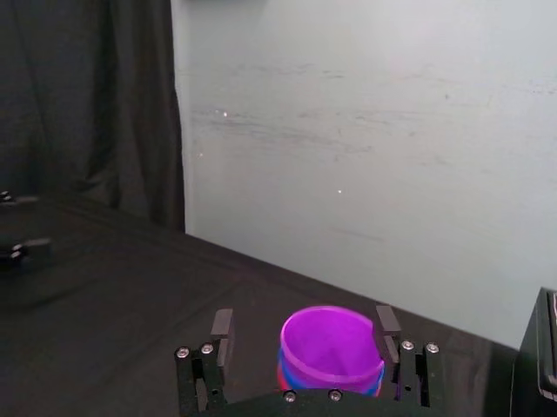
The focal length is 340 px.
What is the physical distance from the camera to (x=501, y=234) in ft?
1.95

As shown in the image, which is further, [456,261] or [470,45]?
[456,261]

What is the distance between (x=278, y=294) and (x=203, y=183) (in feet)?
1.90

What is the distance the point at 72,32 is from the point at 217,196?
47.8cm

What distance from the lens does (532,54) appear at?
513mm

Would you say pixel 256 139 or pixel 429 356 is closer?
pixel 429 356

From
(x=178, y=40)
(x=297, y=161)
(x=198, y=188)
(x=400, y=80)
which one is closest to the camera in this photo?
(x=400, y=80)

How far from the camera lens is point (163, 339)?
34.9 cm

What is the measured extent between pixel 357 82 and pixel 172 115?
476 millimetres

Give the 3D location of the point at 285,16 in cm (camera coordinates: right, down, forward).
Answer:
(0.7, -40.6, 69.6)

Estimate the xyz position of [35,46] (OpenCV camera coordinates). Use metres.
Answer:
(-0.493, -0.336, 0.680)

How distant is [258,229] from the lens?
88.1 centimetres

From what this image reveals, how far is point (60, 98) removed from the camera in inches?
28.87

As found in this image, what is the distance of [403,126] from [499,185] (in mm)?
193

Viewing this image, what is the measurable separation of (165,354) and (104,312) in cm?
10.7

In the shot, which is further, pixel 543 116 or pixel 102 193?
pixel 102 193

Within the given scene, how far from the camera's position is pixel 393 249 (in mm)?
706

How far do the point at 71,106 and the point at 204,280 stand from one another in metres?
0.57

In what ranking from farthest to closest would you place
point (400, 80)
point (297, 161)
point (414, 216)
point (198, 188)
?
point (198, 188) > point (297, 161) > point (414, 216) > point (400, 80)

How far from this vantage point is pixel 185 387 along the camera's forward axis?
13.9 centimetres

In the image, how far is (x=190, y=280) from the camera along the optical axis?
457mm

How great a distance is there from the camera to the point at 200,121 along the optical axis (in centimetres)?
88.7

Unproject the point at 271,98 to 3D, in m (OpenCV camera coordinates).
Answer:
(-0.022, -0.257, 0.762)
